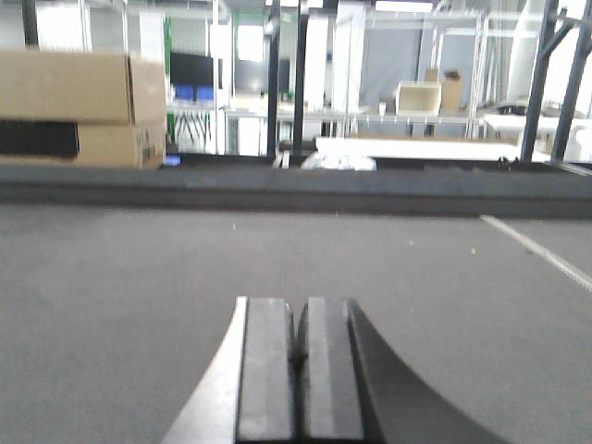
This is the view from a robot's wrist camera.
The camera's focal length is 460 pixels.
### Depth to the spot at (459, 376), please. Answer in cm.
Roughly 41.6 cm

### What's the range from the camera to the spot at (536, 279) in cm?
Roughly 62.7 cm

### Report the depth value at the spot at (23, 202). Answer in cm.
Roughly 92.1 cm

### Is the spot at (351, 295) or the spot at (47, 338) the nearer one?
The spot at (47, 338)

